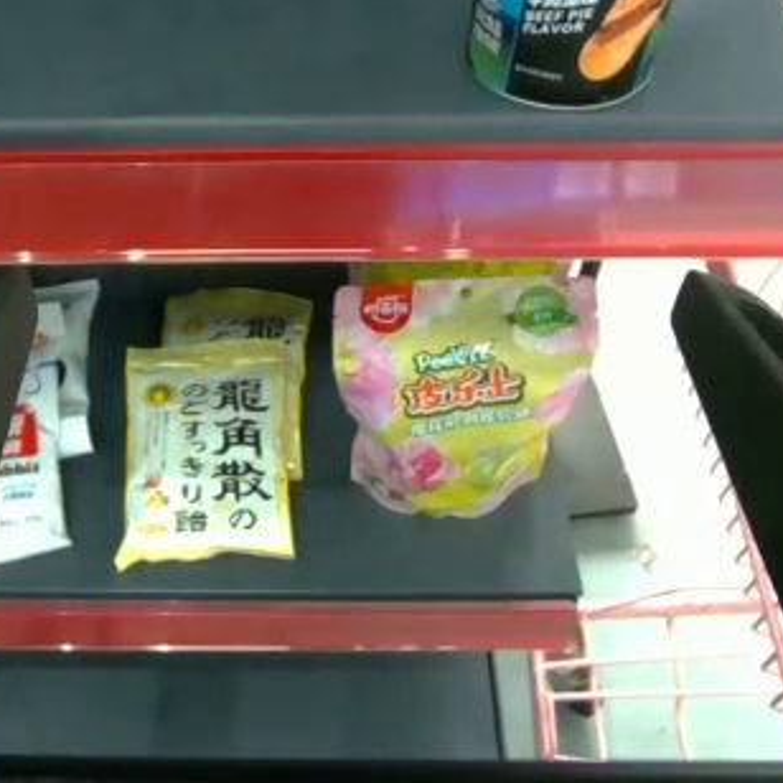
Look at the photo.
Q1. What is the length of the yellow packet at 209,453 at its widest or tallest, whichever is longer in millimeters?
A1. It's about 189 millimeters long.

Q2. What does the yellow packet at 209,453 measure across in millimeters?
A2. It's about 131 millimeters across.

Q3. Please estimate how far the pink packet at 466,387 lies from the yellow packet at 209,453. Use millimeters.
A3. About 235 millimeters apart.

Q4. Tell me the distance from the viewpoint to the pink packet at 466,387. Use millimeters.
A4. Roughly 593 millimeters from the viewpoint.

